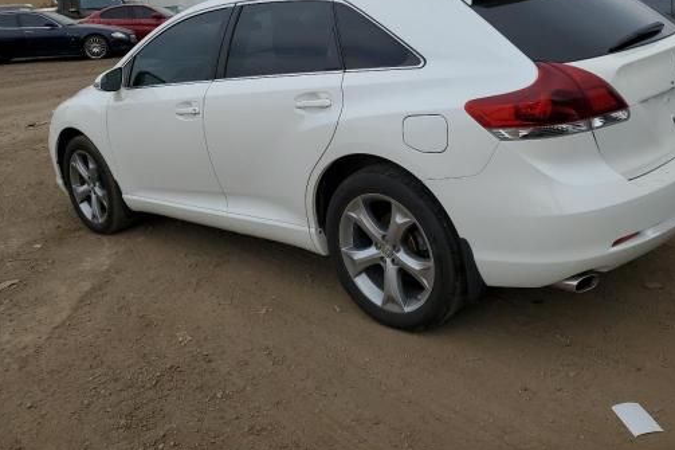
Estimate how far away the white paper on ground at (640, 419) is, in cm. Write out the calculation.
Opposite edges: (611, 407), (663, 430)
True size ≈ 20.4 cm
Size in pixels = √((663 − 611)² + (430 − 407)²) = 57 px
Focal length ≈ 740 px
Depth = focal length × true size / size in pixels = 740 × 20.4 / 57 = 264.8 cm
